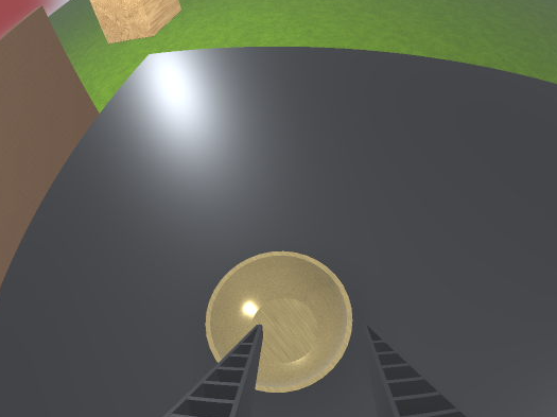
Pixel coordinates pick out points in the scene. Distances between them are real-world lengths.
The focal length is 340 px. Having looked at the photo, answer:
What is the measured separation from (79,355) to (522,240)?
1.207ft

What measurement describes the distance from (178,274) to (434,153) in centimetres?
24.3

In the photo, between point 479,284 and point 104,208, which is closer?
point 479,284

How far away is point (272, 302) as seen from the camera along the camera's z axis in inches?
8.78

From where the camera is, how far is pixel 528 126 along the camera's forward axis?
28.6 cm

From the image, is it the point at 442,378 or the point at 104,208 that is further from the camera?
the point at 104,208

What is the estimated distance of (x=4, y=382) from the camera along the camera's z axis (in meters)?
0.21

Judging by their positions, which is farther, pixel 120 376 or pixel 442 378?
pixel 120 376

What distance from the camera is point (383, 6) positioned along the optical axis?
195.2cm

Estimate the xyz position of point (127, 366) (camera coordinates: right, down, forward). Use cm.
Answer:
(-11.3, 11.4, 21.3)

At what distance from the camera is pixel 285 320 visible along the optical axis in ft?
0.70

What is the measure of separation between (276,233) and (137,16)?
2435mm

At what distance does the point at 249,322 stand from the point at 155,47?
228.3cm

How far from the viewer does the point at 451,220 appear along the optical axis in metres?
0.24

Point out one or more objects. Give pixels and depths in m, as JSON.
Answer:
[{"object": "bowl", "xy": [288, 317], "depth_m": 0.216}]

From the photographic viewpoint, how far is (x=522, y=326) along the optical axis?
0.602 ft

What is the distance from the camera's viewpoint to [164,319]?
0.23 meters

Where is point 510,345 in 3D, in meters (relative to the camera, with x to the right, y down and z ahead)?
(0.157, 0.095, 0.179)
